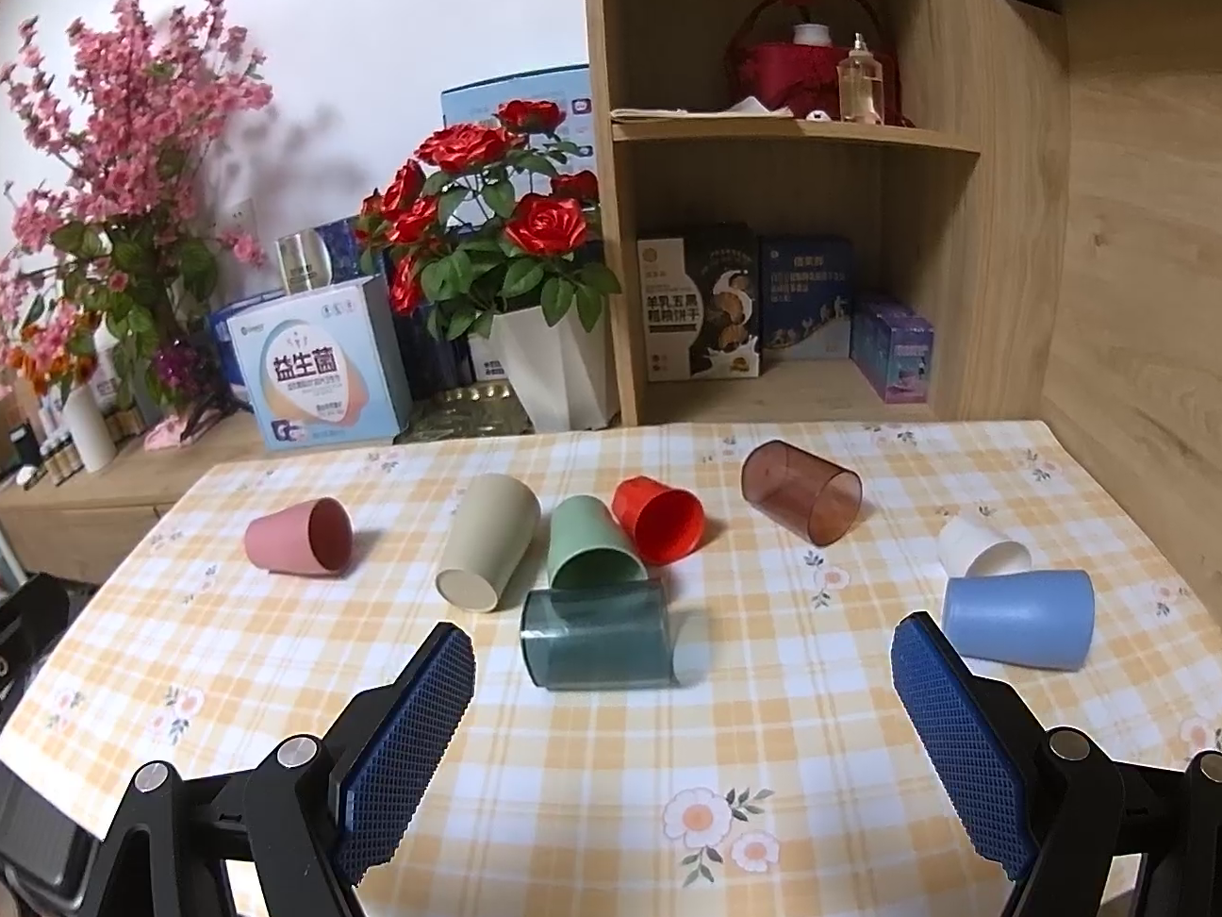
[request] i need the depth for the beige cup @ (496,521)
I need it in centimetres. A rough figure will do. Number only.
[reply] 45
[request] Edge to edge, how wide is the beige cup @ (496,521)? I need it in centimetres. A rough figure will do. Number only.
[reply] 6
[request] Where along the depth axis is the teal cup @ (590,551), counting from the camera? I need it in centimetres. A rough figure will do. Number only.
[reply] 43
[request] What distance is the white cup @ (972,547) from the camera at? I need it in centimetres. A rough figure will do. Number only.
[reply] 40
